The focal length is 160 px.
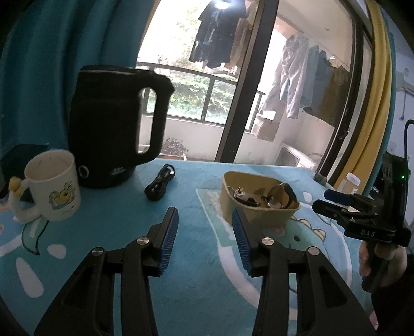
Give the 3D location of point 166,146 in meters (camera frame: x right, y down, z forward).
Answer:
(-0.419, -0.254, 1.714)

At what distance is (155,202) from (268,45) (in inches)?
24.38

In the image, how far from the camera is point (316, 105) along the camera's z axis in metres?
1.083

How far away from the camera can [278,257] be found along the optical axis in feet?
0.211

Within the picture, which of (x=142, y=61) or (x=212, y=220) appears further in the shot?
(x=142, y=61)

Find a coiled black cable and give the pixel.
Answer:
(160, 186)

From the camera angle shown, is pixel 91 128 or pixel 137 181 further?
pixel 137 181

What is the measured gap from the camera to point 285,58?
3.595 ft

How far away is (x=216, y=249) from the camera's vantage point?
21.6 cm

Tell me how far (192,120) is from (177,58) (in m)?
0.786

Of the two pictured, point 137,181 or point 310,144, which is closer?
point 137,181

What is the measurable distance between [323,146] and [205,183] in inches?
85.05

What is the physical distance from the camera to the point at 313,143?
1959 mm

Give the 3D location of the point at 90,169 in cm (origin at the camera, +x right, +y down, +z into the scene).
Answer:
(-20.0, 0.1, 22.5)

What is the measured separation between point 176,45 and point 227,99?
0.943 meters

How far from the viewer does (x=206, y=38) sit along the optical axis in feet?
3.117

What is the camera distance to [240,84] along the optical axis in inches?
20.11

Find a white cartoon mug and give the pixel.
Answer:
(56, 192)

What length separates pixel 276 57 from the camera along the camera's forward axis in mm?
1246

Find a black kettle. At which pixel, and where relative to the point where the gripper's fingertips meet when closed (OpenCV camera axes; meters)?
(113, 124), offset (-0.148, -0.108, 0.091)
